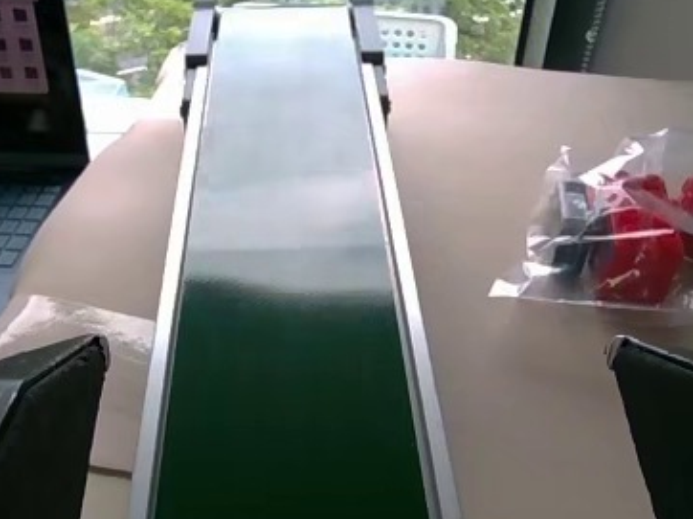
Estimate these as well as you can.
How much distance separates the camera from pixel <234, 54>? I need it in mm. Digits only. 411
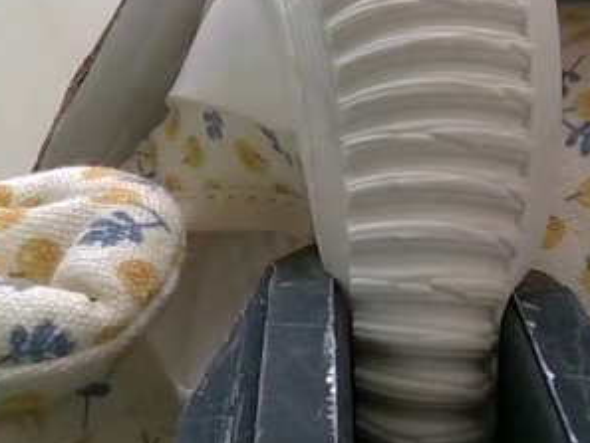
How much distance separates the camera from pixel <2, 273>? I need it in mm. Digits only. 84
